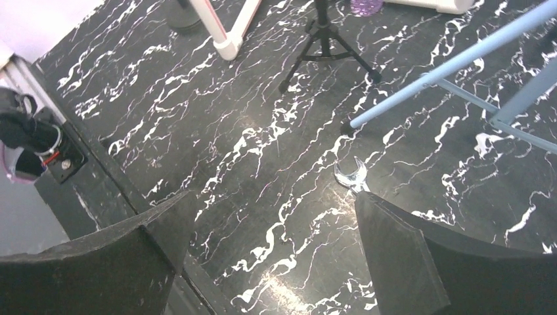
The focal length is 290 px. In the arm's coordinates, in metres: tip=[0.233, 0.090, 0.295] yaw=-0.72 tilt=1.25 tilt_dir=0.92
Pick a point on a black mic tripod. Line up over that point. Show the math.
Black mic tripod: pixel (322, 31)
Going straight down, the gripper lands at: (317, 243)
Error right in the picture ≈ 0.032 m
Error up in the picture ≈ 0.293 m
Picture right, in the arm's axes = (cos(yaw), sin(yaw)) = (cos(-0.72), sin(-0.72)) = (0.752, -0.659)
Picture up, in the arm's axes = (-sin(yaw), cos(yaw)) = (0.659, 0.752)
Move = error right · picture right + error up · picture up = 0.032 · (0.752, -0.659) + 0.293 · (0.659, 0.752) = (0.217, 0.199) m
Target = tip + move = (0.233, 0.090) + (0.217, 0.199) = (0.450, 0.289) m
Distance to move = √(0.217² + 0.199²) = 0.294 m
Already lined up (within 0.02 m)? 0.294 ≥ 0.02, so no
